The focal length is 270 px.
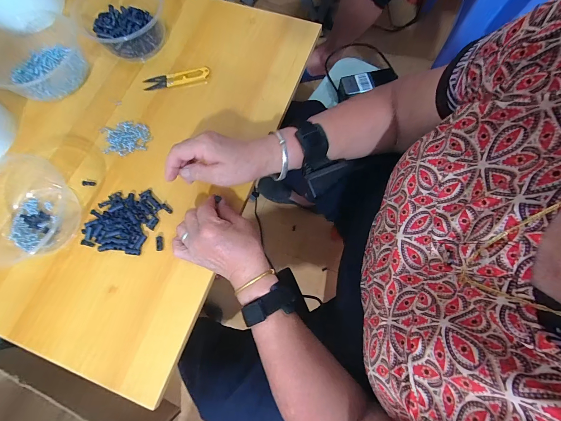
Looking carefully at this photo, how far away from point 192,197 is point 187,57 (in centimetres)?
23.0

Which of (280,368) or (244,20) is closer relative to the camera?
(280,368)

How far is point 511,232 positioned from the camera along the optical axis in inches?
6.74

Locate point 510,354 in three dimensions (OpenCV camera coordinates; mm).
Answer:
(126, 79, 149)

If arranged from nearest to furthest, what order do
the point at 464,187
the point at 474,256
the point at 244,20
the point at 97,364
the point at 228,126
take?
the point at 474,256, the point at 464,187, the point at 97,364, the point at 228,126, the point at 244,20

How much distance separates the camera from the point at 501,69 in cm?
19.5

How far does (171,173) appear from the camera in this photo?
0.318 m

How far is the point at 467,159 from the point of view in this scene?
208 millimetres

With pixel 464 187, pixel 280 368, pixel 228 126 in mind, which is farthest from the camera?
pixel 228 126

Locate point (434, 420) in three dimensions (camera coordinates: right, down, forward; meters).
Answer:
(0.092, 0.126, 0.163)

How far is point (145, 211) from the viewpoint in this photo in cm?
35.6

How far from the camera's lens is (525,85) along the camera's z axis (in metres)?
0.178

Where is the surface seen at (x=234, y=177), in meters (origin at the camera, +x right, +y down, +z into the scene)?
(-0.051, -0.037, 0.302)

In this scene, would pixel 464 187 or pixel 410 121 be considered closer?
pixel 464 187

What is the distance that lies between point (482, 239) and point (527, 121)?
0.080 m

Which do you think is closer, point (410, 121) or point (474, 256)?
point (474, 256)

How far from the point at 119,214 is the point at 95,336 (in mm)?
145

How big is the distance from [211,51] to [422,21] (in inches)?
35.50

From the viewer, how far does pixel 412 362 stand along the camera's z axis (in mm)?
181

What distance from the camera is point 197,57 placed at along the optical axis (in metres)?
0.426

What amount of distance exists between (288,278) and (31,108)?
0.442 meters

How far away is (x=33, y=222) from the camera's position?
353mm

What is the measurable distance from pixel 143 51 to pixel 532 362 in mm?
544
